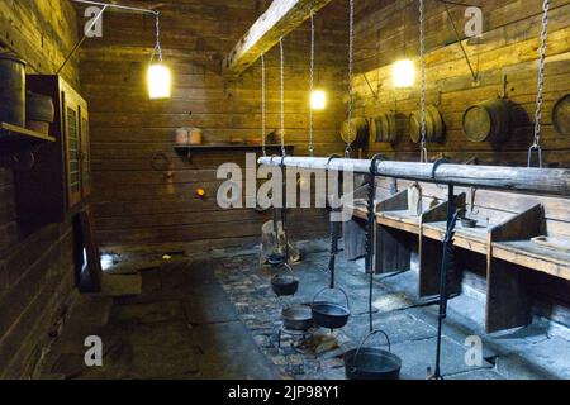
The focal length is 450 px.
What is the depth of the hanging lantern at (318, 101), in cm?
735.2
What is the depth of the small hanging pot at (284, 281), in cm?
446.1
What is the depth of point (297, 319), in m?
3.94
